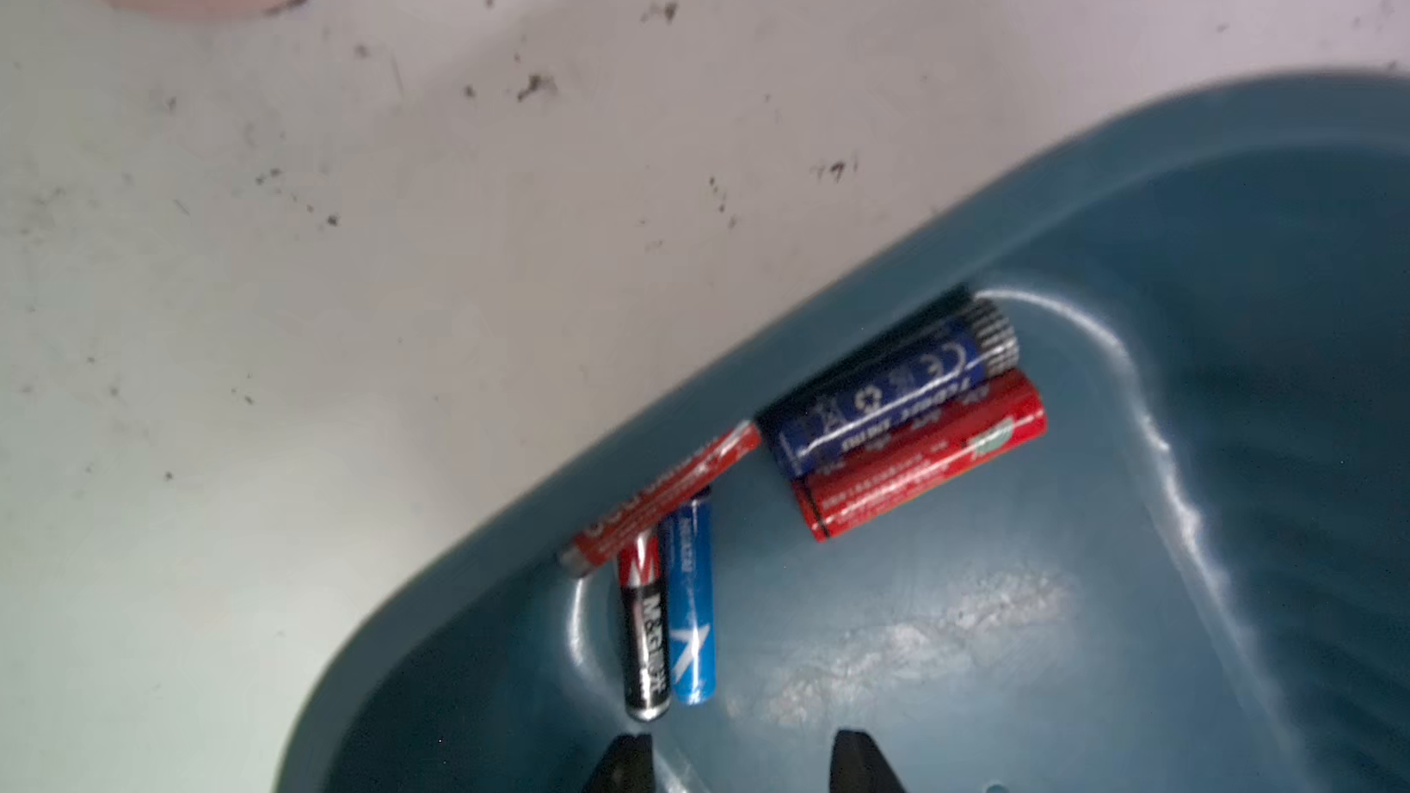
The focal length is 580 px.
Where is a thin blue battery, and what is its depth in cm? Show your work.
Pixel: (688, 550)
Edges: (684, 504), (692, 704)
Size in pixels = √((692 - 684)² + (704 - 504)²) = 200 px
Real size ≈ 4.3 cm
Depth = focal length × real size / size in pixels = 580 × 4.3 / 200 = 12.5 cm
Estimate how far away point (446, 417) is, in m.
0.12
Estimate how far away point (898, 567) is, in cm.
12.6
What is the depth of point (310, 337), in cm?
11.7
